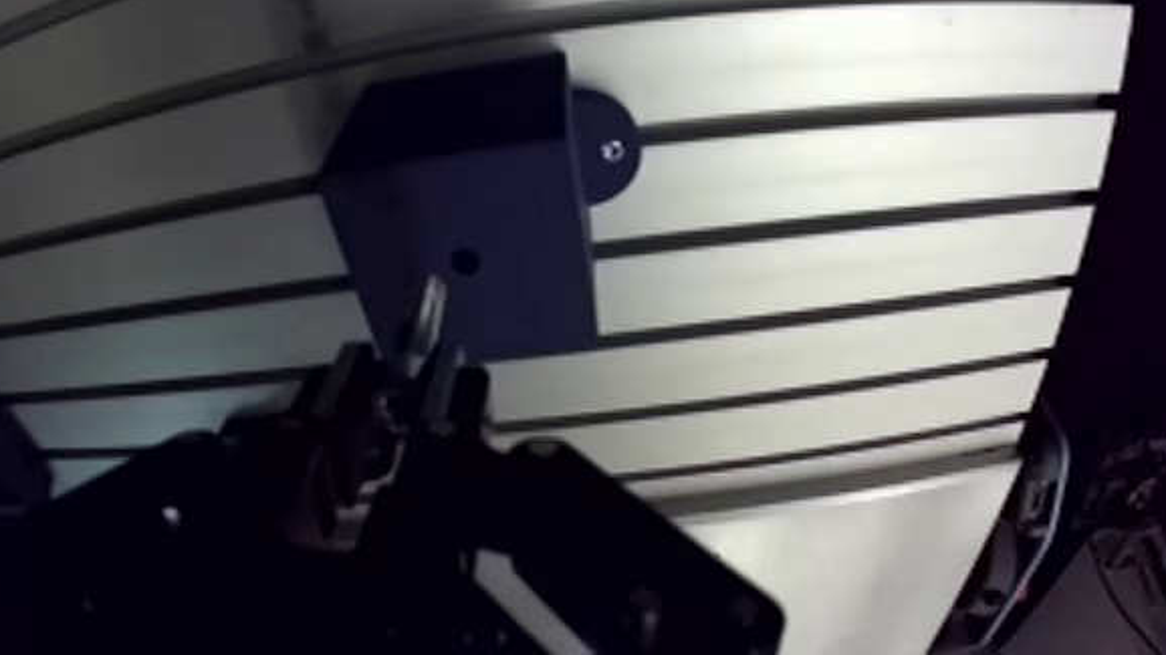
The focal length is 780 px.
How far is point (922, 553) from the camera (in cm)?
45.2
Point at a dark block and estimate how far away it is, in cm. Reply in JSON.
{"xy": [452, 184], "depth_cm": 22.0}
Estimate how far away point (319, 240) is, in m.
0.316
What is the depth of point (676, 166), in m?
0.294
